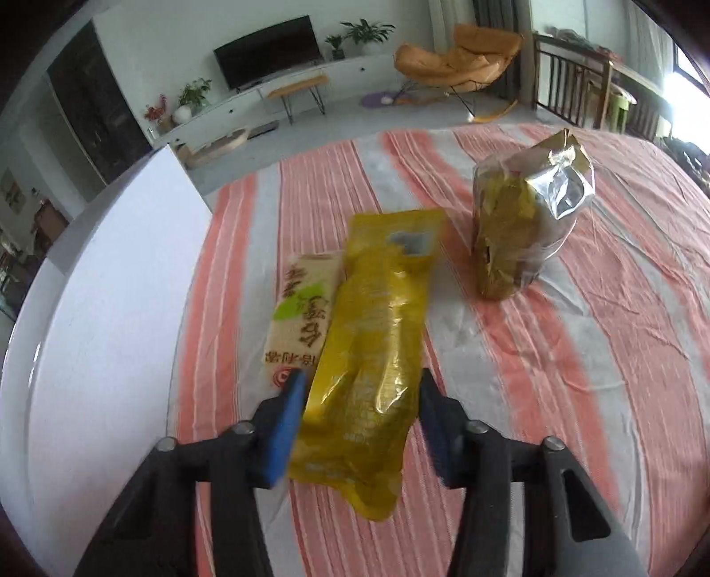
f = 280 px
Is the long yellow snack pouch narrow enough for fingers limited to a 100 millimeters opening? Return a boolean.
true
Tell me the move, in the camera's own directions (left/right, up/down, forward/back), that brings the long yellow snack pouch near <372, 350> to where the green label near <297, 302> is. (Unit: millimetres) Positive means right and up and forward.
-39, 21, 31
